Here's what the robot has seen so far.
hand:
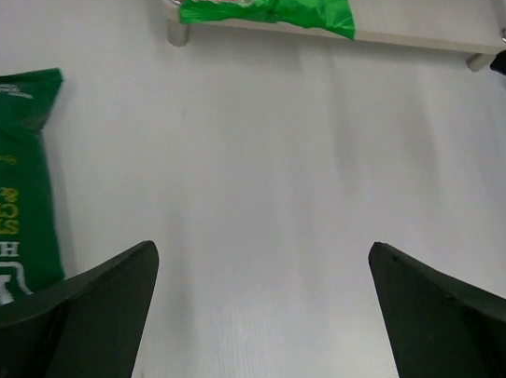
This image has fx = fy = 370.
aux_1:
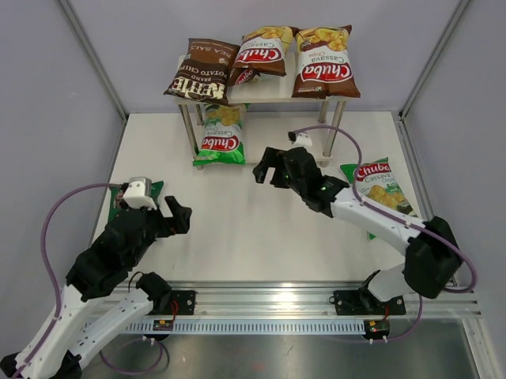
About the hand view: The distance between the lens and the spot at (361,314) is 39.6 cm.
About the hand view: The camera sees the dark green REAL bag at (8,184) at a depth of 29.7 cm.
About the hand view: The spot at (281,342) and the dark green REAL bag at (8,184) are 28.5 cm apart.
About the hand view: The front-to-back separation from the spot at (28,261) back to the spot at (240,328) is 7.2 cm.
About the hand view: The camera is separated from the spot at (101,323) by 9.9 cm.
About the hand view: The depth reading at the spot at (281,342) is 36.7 cm.
